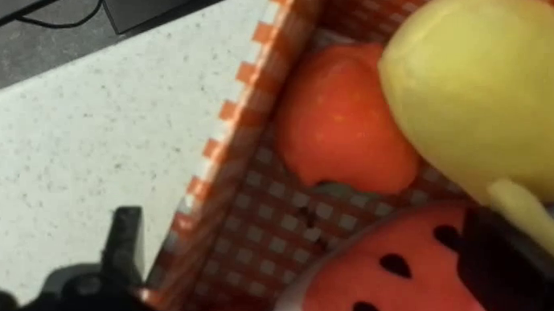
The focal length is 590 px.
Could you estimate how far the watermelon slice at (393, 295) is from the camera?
198 mm.
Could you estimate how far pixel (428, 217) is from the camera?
217 mm.
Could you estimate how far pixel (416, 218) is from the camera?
218 mm.
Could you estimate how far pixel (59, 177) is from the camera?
250 mm.
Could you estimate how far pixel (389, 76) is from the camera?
168 mm.
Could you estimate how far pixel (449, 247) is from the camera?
206 mm.
